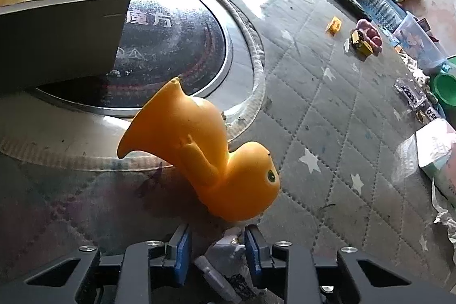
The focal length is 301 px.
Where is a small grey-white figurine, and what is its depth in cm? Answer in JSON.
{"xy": [226, 254], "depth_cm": 14.0}
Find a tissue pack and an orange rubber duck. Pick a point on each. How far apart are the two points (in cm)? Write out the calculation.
Tissue pack: at (454, 165), depth ≈ 30.6 cm
Orange rubber duck: at (215, 165), depth ≈ 15.5 cm
Offset across the image ≈ 31.3 cm
Depth offset = 30.6 - 15.5 = 15.1 cm
Total distance = √(offset across the image² + depth offset²) = √(31.3² + 15.1²) = 34.8 cm
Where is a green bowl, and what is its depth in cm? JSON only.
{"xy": [448, 88], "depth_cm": 144.5}
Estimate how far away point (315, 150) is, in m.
0.26
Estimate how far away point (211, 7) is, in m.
0.31
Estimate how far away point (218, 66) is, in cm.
26.1
